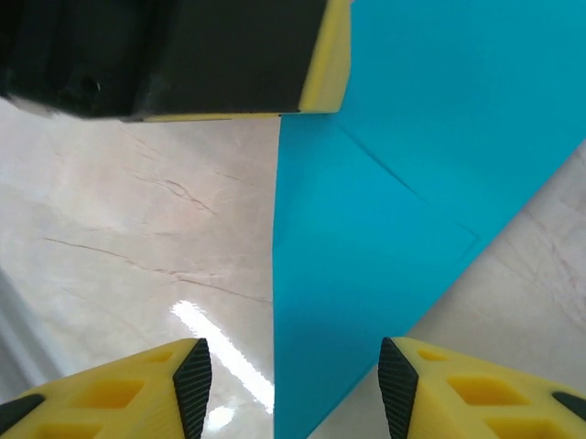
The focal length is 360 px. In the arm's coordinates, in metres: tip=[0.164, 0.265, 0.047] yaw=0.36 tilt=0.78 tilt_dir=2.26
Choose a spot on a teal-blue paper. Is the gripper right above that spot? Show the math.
Teal-blue paper: pixel (462, 113)
Spot straight below the gripper: (324, 347)
Offset right in the image ≈ 0.054 m
Offset up in the image ≈ 0.080 m
Image right, in the arm's axes = (cos(yaw), sin(yaw)) = (cos(0.36), sin(0.36)) = (0.936, 0.352)
Image up, in the arm's axes = (-sin(yaw), cos(yaw)) = (-0.352, 0.936)
Move = offset right * image right + offset up * image up = 0.054 * (0.936, 0.352) + 0.080 * (-0.352, 0.936) = (0.022, 0.094) m
New position = tip + move = (0.164, 0.265) + (0.022, 0.094) = (0.186, 0.359) m
Length of the move = sqrt(0.022^2 + 0.094^2) = 0.097 m
Lined up (within 0.02 m)? 0.097 >= 0.02, so no
